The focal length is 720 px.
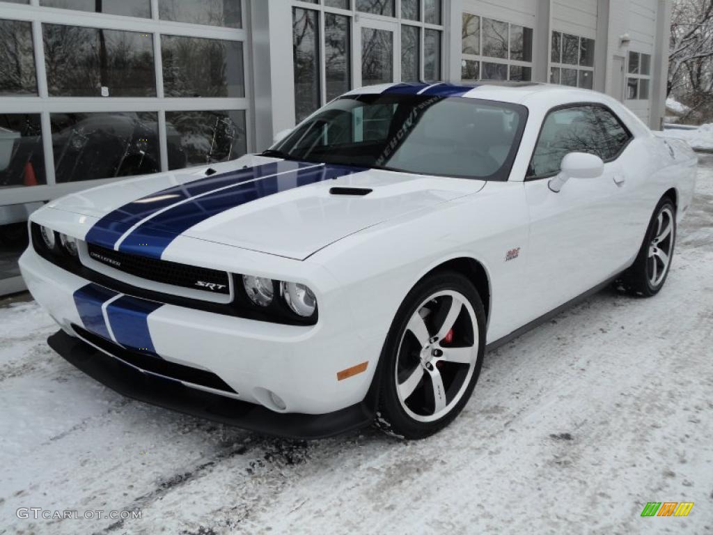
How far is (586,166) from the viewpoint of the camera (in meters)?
3.47

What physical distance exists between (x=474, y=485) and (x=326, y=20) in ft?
24.5

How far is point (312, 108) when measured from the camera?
8953 mm

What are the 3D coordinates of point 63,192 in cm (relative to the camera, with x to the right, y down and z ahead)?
(-246, -63, 604)

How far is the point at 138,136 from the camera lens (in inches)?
268

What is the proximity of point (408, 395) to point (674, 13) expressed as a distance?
3913cm

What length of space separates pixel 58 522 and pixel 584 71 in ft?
61.2

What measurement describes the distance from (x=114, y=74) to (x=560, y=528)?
5734 mm

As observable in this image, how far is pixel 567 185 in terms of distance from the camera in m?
3.72

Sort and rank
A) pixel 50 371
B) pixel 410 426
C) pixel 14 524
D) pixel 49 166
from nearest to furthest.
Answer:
pixel 14 524 < pixel 410 426 < pixel 50 371 < pixel 49 166

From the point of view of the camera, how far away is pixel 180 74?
7.23 m

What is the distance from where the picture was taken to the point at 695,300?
5.05 meters

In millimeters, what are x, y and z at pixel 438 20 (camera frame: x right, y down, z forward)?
(1261, -3803, 11086)

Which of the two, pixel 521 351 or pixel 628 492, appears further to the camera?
pixel 521 351

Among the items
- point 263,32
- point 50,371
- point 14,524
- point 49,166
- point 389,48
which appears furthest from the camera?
point 389,48

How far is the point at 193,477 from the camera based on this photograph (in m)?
2.71

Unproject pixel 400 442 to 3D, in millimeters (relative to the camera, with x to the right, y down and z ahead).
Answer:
(184, 724, 2988)

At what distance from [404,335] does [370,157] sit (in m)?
1.30

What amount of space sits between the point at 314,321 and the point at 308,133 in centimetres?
218

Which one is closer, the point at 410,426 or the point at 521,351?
the point at 410,426

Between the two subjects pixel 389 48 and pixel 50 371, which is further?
pixel 389 48

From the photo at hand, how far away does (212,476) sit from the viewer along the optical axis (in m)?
2.71

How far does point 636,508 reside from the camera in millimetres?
2520
